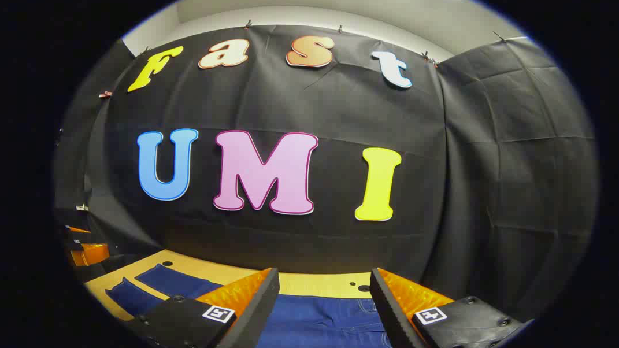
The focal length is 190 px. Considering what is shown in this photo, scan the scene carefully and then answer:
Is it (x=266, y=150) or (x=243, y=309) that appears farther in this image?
(x=266, y=150)

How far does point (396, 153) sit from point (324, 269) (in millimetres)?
569

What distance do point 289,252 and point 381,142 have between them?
0.558 meters

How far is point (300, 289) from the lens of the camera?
0.517 m

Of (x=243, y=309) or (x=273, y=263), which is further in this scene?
(x=273, y=263)

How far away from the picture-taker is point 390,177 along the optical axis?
2.012 feet

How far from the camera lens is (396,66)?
63.9 cm

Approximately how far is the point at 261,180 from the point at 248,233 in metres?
0.220

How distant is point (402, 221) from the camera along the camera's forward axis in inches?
25.00

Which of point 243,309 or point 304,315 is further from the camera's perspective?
point 304,315

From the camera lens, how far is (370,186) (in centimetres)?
60.5

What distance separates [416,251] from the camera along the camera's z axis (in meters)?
0.652

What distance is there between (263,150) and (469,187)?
829mm

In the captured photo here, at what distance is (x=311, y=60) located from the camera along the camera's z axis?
0.605 meters

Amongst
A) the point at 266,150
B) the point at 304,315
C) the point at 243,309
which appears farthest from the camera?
the point at 266,150

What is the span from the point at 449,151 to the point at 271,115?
752 mm

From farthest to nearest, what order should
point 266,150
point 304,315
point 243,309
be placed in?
point 266,150 → point 304,315 → point 243,309

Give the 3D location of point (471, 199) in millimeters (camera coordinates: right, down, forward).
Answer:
(678, 107, 548)

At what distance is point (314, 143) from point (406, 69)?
62.1 centimetres

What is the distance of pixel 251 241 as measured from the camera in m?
0.598

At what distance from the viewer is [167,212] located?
1.843ft

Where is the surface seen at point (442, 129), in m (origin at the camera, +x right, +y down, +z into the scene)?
(0.590, -0.246, 0.653)

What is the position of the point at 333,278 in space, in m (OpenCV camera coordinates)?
(0.089, 0.462, 0.612)
